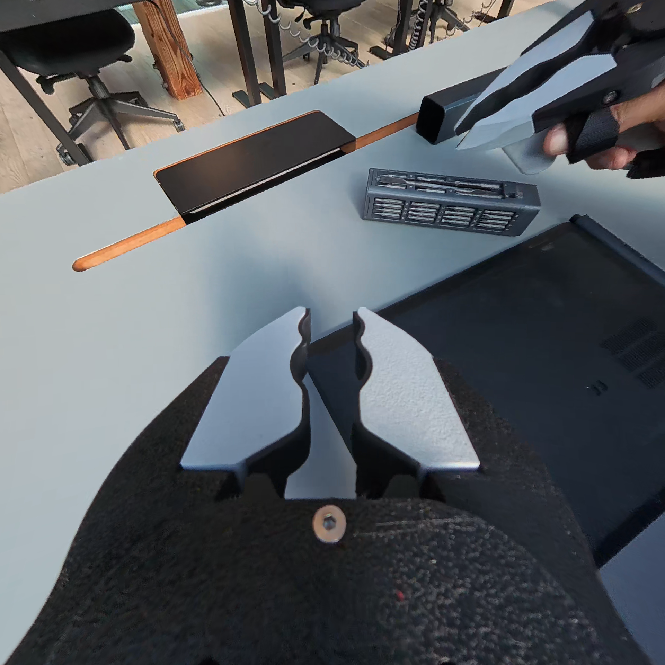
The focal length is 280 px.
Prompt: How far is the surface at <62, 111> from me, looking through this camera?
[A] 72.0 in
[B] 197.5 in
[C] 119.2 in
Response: A

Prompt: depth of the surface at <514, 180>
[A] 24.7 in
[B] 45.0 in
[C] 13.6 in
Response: C

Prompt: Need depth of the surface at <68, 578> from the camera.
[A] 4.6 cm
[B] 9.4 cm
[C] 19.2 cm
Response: A

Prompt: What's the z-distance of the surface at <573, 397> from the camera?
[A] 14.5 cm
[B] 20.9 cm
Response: B

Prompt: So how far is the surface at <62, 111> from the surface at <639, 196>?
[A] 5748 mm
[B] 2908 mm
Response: B

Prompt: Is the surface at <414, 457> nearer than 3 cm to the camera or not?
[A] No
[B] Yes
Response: A

